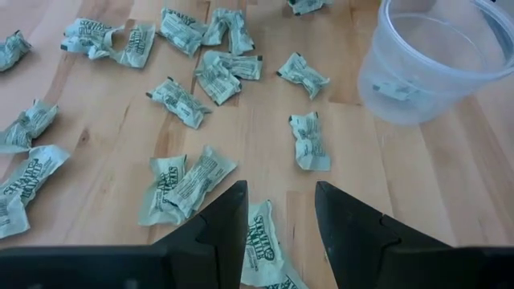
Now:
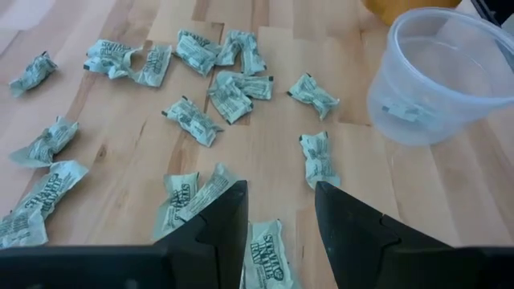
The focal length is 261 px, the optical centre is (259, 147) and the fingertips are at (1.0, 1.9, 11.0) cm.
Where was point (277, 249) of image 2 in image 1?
[267, 230]
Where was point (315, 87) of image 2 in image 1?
[305, 66]
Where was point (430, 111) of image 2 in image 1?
[420, 88]
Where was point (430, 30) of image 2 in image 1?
[421, 7]
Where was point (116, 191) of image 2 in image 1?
[101, 176]
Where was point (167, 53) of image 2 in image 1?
[150, 32]
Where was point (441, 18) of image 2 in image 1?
out of view
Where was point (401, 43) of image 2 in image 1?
[393, 18]
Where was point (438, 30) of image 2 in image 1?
[431, 7]
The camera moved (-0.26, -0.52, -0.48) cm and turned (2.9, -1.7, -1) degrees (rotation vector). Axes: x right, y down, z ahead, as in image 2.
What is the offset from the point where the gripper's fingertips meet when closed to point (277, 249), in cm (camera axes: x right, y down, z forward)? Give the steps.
In image 1: (267, 230)
Lens distortion: small
Without the rotation = (267, 230) rotated by (-2.9, 1.7, 1) degrees = (273, 245)
Parallax in x = 273 - 277 = -4 px, too small to triangulate
Depth ~ 19.1 cm
Right of the camera = (x - centre x) * depth / focal length = (277 - 259) * 19.1 / 261 = 1.3 cm
Down from the camera = (y - centre y) * depth / focal length = (249 - 147) * 19.1 / 261 = 7.5 cm
From the fingertips = (right, down, depth) - fingertips = (1.3, 7.5, 19.1) - (1.0, 1.9, 11.0) = (0.3, 5.6, 8.1) cm
Between the fingers? no
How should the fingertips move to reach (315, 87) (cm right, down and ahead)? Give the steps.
In image 1: (305, 66)
Lens distortion: small
Without the rotation = (305, 66) rotated by (-2.9, 1.7, 1) degrees = (314, 81)
Parallax in y = 81 - 87 = -6 px, too small to triangulate
Depth ~ 27.0 cm
Right of the camera = (x - centre x) * depth / focal length = (315 - 259) * 27.0 / 261 = 5.8 cm
Down from the camera = (y - centre y) * depth / focal length = (87 - 147) * 27.0 / 261 = -6.2 cm
From the fingertips = (right, down, depth) - fingertips = (5.8, -6.2, 27.0) - (1.0, 1.9, 11.0) = (4.8, -8.1, 16.0) cm
Between the fingers? no
